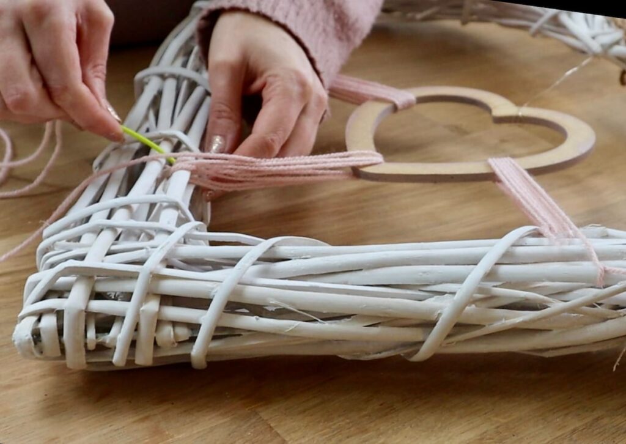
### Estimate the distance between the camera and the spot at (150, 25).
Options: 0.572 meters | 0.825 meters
0.825 meters

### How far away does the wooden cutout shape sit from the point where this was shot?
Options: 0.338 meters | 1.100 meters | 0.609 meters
0.609 meters

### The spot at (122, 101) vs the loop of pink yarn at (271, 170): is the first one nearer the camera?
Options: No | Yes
No

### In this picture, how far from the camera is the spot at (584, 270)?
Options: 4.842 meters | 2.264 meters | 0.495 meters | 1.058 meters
0.495 meters

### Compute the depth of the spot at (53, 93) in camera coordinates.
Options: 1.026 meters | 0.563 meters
0.563 meters

